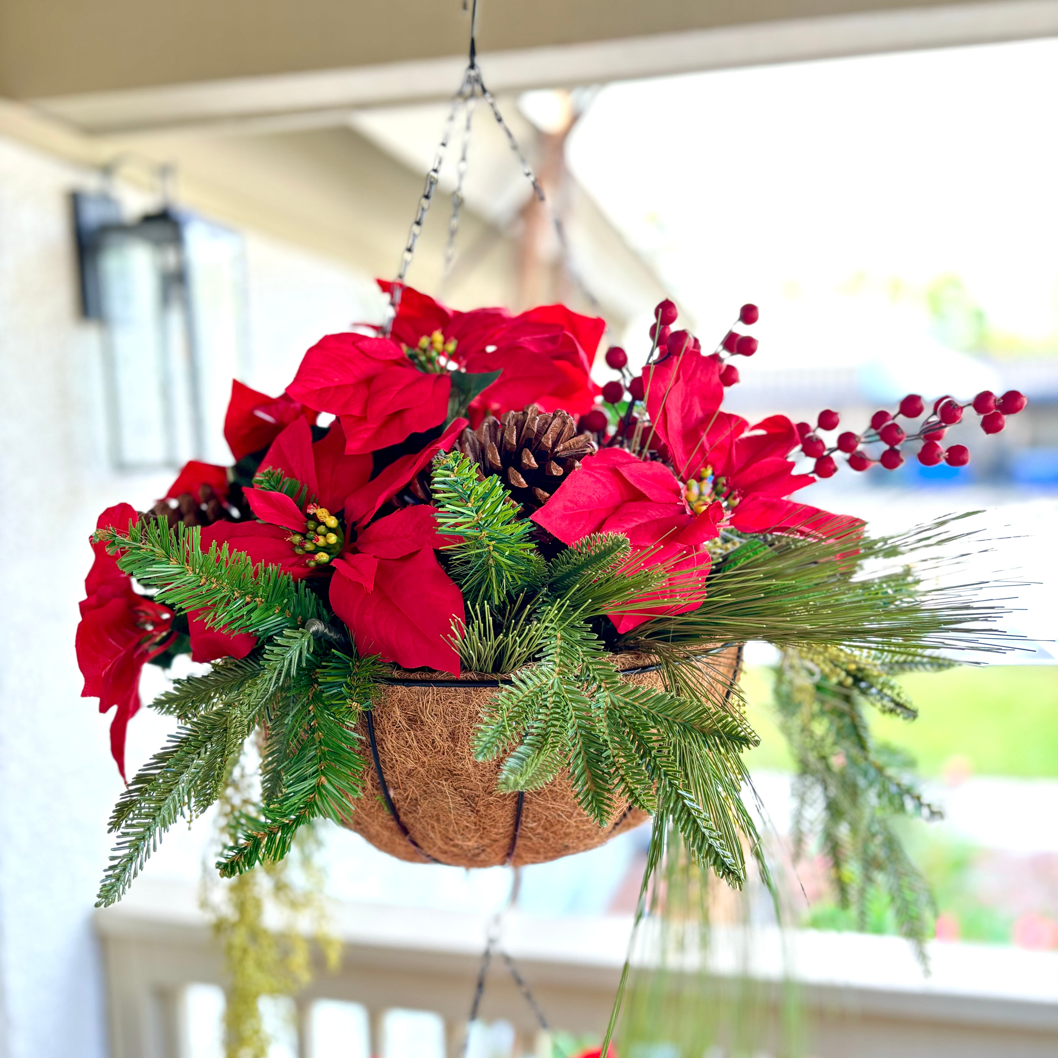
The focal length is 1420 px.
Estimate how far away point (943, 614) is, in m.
0.841
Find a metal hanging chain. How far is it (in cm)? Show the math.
Location: (459, 188)
Edges: (446, 277), (472, 95)
Apparent size = sqrt((472 - 446)^2 + (277 - 95)^2) = 184 px
Real size: about 14.6 cm
Distance = focal length * real size / apparent size = 1420 * 14.6 / 184 = 112.7 cm
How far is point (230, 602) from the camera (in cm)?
79.8
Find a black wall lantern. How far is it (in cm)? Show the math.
Location: (162, 328)
Edges: (147, 214), (179, 466)
Apparent size = sqrt((179 - 147)^2 + (466 - 214)^2) = 254 px
Real size: about 33.8 cm
Distance = focal length * real size / apparent size = 1420 * 33.8 / 254 = 189.0 cm
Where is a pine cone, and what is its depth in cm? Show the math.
Location: (528, 451)
Edges: (456, 446), (594, 451)
Apparent size = sqrt((594 - 456)^2 + (451 - 446)^2) = 138 px
Real size: about 8.2 cm
Distance = focal length * real size / apparent size = 1420 * 8.2 / 138 = 84.4 cm
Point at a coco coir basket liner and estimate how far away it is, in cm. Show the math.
Location: (467, 787)
Edges: (359, 800), (736, 679)
Apparent size = sqrt((736 - 359)^2 + (800 - 679)^2) = 396 px
Real size: about 24.4 cm
Distance = focal length * real size / apparent size = 1420 * 24.4 / 396 = 87.5 cm
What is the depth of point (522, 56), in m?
1.487
